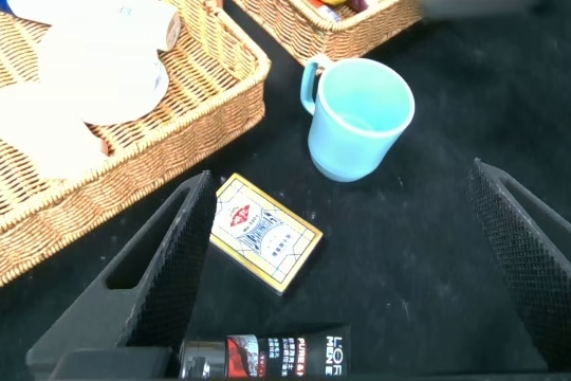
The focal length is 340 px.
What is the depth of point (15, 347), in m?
0.239
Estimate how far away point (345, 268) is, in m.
0.302
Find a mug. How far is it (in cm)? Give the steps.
Position in the image: (358, 116)
Endpoints: (357, 58), (357, 180)
Size in pixels = 180 − 58 = 122 px
Actual size ≈ 10.9 cm
Distance = focal length × actual size / size in pixels = 340 × 10.9 / 122 = 30.4 cm
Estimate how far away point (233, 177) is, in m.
0.306
